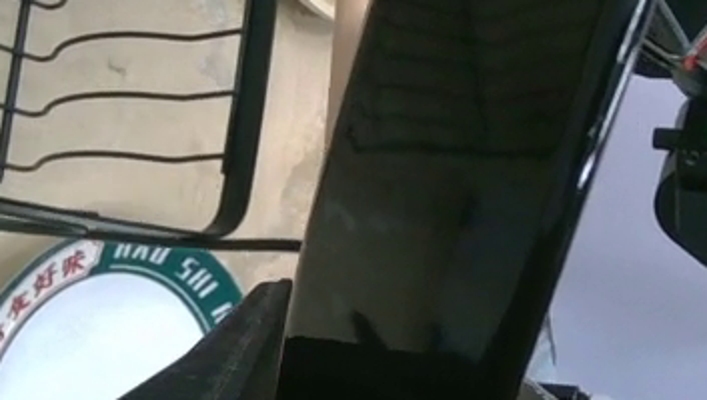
Estimate the distance between the camera and pixel (539, 123). (Unit: cm) No need to be exact. Answer in a sentence.
From where the picture was taken, pixel (539, 123) is about 8 cm away.
Is pixel (193, 129) or pixel (521, 263) the nearer one? Answer in a sentence.
In the comparison between pixel (193, 129) and pixel (521, 263), the closer to the camera is pixel (521, 263).
Pixel (337, 169) is less than 20 cm from camera, true?
Yes.
Quick one: depth of pixel (505, 217) (cm)? No need to be exact. Answer in a sentence.
The photo places pixel (505, 217) at a depth of 9 cm.
Could you estimate how far pixel (133, 383) is from the camera (cm)? No need to be exact. Answer in a sentence.
Looking through the camera, pixel (133, 383) is about 47 cm away.
How much distance separates the camera from pixel (275, 217) (cm)? No need to be exact. Answer in a sentence.
Relative to the camera, pixel (275, 217) sits at a depth of 58 cm.
